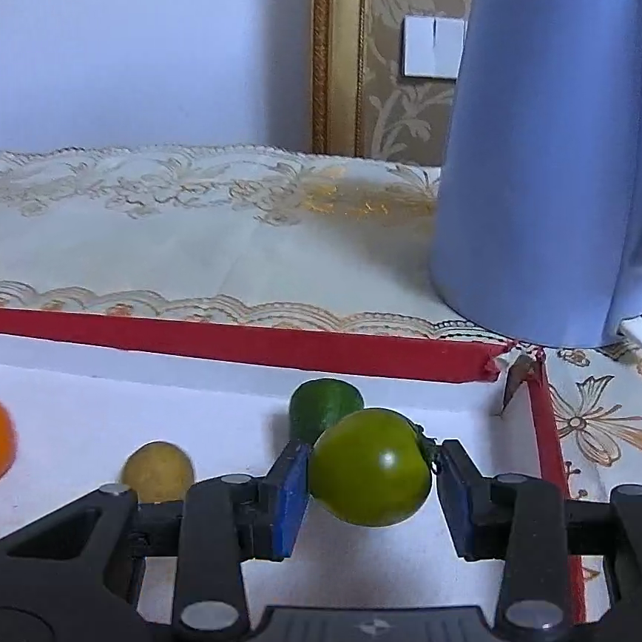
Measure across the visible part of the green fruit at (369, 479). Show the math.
Physical size ≈ 2.9 cm
Endpoints: (347, 415), (386, 525)
Apparent size = √((386 − 347)² + (525 − 415)²) = 117 px
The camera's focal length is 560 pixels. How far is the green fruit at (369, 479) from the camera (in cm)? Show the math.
Distance = focal length × physical size / apparent size = 560 × 2.9 / 117 = 13.9 cm
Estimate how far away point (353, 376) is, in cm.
24.4
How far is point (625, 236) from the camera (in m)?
0.263
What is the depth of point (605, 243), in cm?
26.6
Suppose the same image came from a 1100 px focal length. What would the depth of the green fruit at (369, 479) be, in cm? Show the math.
Distance = focal length × physical size / apparent size = 1100 × 2.9 / 117 = 27.3 cm
